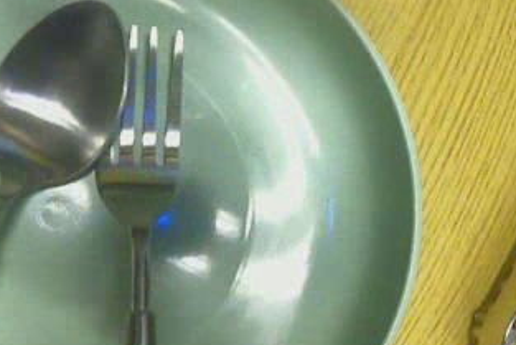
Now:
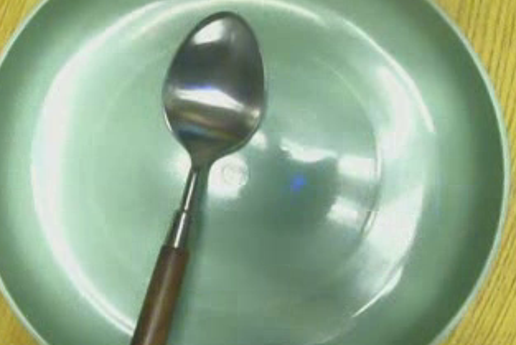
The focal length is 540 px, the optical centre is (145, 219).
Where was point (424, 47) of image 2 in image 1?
[343, 101]
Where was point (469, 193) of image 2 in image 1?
[350, 290]
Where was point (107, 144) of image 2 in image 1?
out of view
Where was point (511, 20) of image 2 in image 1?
[450, 90]
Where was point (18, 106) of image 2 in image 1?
out of view
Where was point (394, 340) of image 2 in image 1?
out of view
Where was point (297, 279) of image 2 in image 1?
out of view
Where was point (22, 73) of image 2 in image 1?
out of view
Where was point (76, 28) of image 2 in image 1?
out of view
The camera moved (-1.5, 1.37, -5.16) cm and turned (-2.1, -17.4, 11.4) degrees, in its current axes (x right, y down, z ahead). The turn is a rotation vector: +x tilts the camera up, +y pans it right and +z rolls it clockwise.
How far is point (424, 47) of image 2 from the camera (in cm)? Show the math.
Same point in image 1: (343, 101)
Lens distortion: too large to triangulate
Estimated depth ≈ 17.9 cm
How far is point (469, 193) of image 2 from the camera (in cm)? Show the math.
Same point in image 1: (350, 290)
Lens distortion: too large to triangulate
Estimated depth ≈ 18.2 cm
